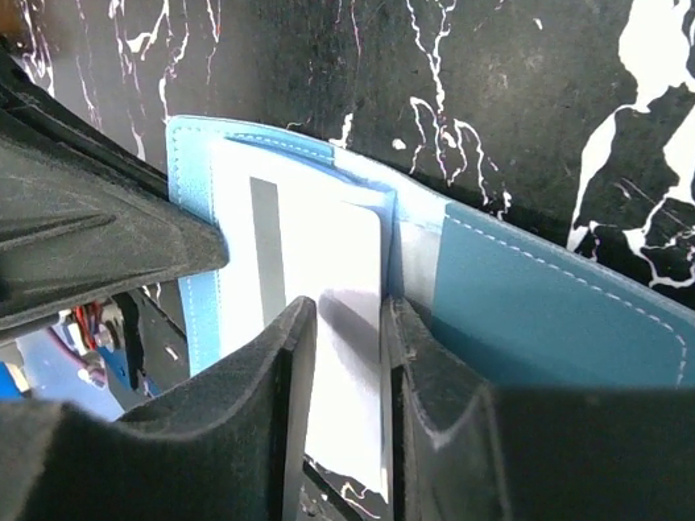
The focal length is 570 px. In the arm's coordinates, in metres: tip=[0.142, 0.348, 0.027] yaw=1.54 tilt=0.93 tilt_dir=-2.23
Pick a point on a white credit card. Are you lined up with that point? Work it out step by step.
White credit card: pixel (302, 235)
Where the gripper would land, going straight down: (353, 304)
Error right in the image: about -0.017 m
Error up in the image: about 0.015 m
Image right, in the arm's axes = (cos(yaw), sin(yaw)) = (cos(1.54), sin(1.54)) = (0.031, 1.000)
Image up, in the arm's axes = (-sin(yaw), cos(yaw)) = (-1.000, 0.031)
Move = error right * image right + error up * image up = -0.017 * (0.031, 1.000) + 0.015 * (-1.000, 0.031) = (-0.016, -0.017) m
Goal = tip + move = (0.142, 0.348) + (-0.016, -0.017) = (0.126, 0.331) m
Distance to move = sqrt((-0.016)^2 + (-0.017)^2) = 0.023 m
Lined up (within 0.02 m)? 0.023 >= 0.02, so no
